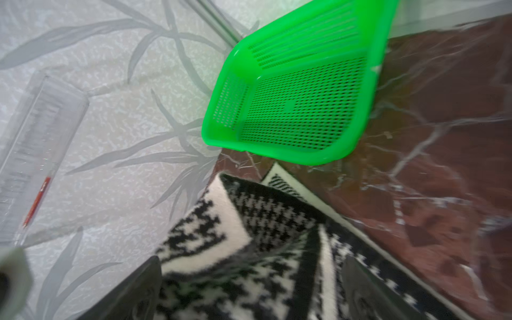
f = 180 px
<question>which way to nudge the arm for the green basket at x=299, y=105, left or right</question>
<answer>right</answer>
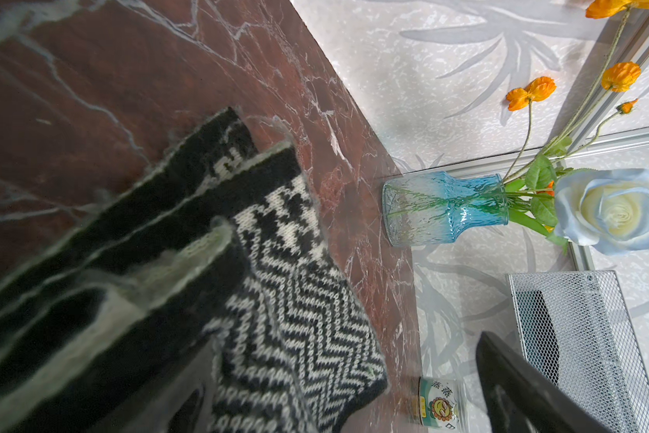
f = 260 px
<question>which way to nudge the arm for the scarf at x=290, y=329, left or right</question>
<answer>left</answer>
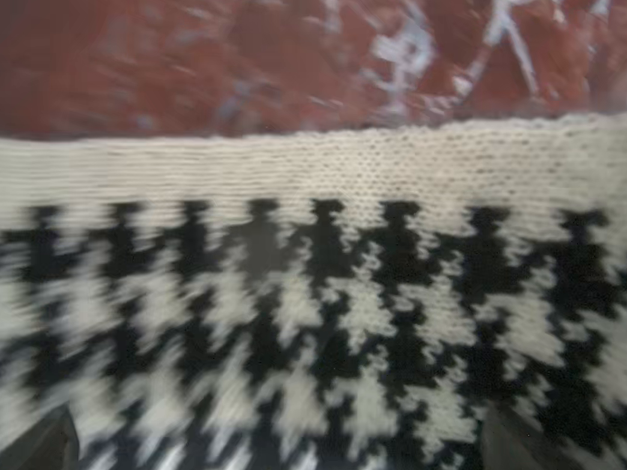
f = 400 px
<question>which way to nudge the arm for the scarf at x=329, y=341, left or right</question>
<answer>right</answer>
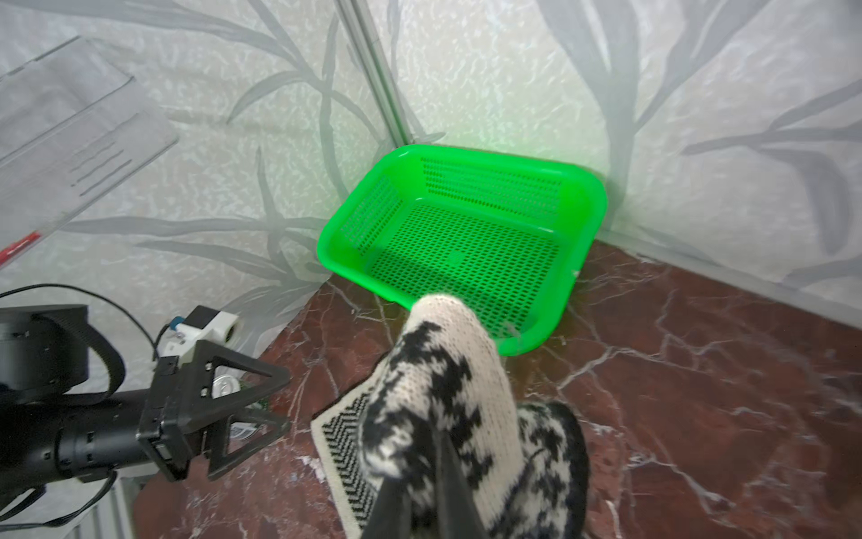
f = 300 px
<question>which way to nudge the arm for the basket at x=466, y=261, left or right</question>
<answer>right</answer>
